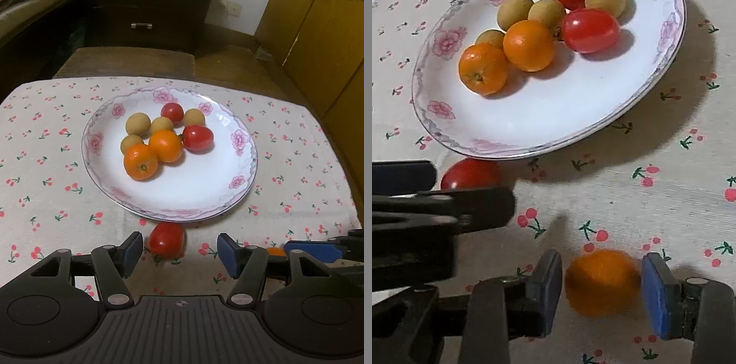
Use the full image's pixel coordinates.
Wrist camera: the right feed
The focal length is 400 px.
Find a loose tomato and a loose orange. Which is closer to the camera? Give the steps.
Loose tomato: at (470, 174), depth ≈ 20.5 cm
Loose orange: at (602, 283), depth ≈ 13.5 cm
Depths: 13.5 < 20.5
Answer: loose orange
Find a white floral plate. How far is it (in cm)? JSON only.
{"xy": [541, 123], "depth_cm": 23.9}
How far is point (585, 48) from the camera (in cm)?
23.9
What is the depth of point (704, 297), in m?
0.088
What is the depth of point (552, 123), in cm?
23.6
